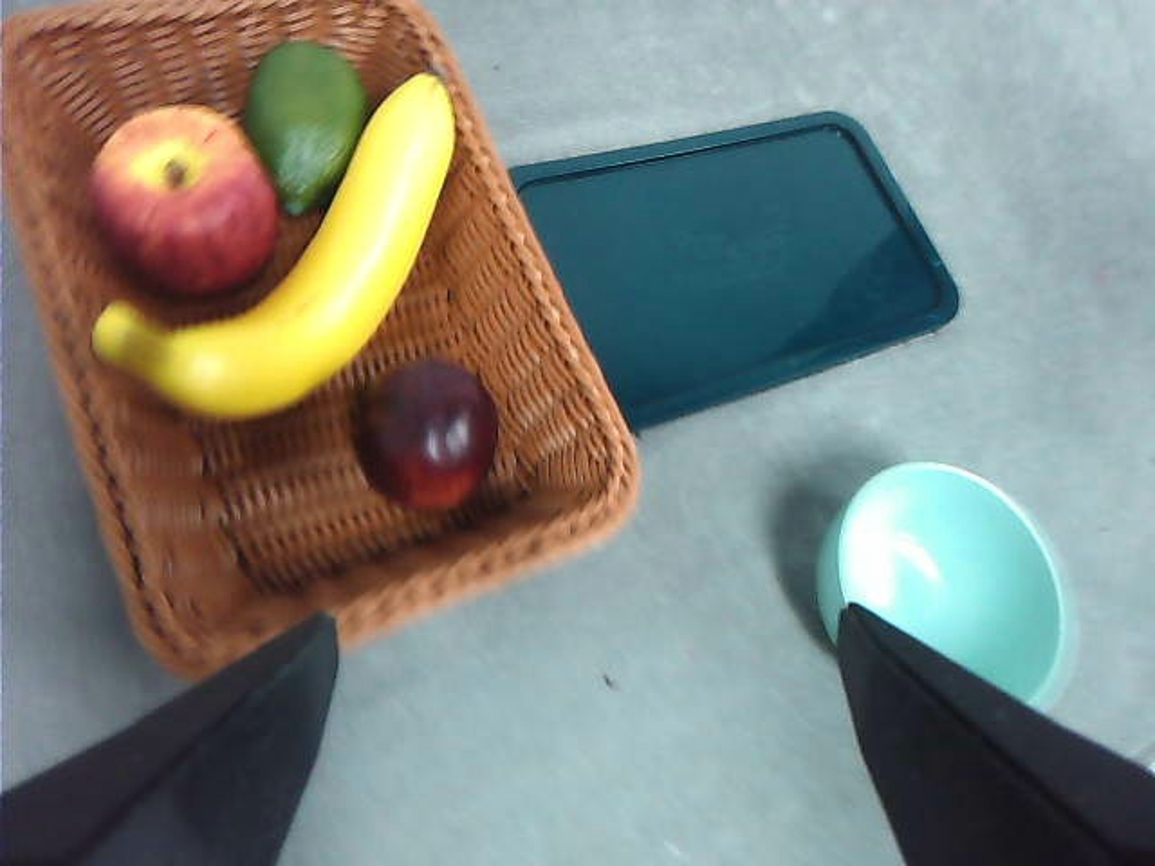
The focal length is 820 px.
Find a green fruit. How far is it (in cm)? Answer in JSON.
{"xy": [305, 114], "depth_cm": 36.0}
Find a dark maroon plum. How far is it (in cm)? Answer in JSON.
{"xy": [426, 433], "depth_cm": 31.9}
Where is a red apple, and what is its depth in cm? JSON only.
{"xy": [179, 199], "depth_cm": 31.6}
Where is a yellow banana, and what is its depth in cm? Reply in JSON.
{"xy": [307, 298], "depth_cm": 34.1}
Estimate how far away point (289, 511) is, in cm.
35.0
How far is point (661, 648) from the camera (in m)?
0.39
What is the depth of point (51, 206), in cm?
31.7
